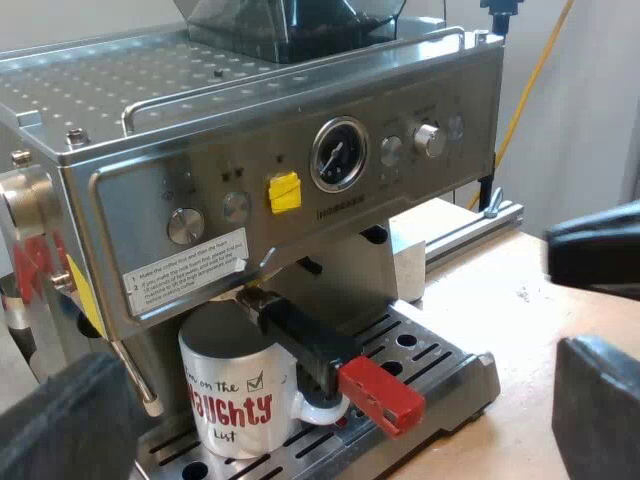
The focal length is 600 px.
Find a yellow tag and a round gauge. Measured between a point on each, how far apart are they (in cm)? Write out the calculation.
Yellow tag: at (285, 192), depth: about 33.9 cm
Round gauge: at (340, 153), depth: about 36.2 cm
Gap across the image: about 4.1 cm
Depth gap = 36.2 - 33.9 = 2.3 cm
Straight-line distance = sqrt(gap across the image^2 + depth gap^2) = sqrt(4.1^2 + 2.3^2) = 4.7 cm
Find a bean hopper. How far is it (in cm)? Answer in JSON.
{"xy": [290, 26], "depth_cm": 38.4}
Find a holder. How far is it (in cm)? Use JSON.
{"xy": [310, 339], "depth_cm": 34.2}
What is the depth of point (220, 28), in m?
0.425
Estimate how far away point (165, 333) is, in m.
0.455
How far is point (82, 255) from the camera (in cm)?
28.2
